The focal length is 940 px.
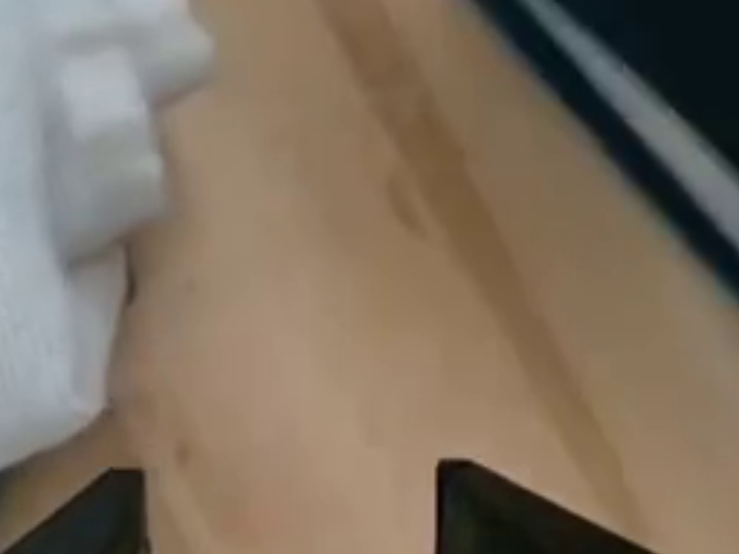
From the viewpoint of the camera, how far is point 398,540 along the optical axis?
22.5 cm

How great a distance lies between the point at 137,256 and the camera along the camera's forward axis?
0.22 meters

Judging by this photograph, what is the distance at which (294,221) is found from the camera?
0.756ft

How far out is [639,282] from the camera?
24.8 centimetres

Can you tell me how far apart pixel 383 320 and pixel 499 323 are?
0.03 m

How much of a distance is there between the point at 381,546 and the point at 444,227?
0.08m

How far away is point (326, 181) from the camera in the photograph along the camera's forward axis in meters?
0.23

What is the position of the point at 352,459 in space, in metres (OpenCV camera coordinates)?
(-0.005, 0.044, 0.225)

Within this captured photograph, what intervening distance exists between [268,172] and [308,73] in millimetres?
27

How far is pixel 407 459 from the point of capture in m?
0.23

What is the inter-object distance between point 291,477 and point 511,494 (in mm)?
128

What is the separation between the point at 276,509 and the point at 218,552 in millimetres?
17

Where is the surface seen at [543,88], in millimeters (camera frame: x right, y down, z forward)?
(42, -46, 250)

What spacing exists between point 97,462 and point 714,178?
0.17m

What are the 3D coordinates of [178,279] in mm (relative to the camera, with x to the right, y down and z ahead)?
(-46, 1, 222)

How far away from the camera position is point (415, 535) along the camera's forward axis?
0.741 ft

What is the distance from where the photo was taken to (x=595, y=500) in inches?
9.34

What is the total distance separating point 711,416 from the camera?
247 millimetres
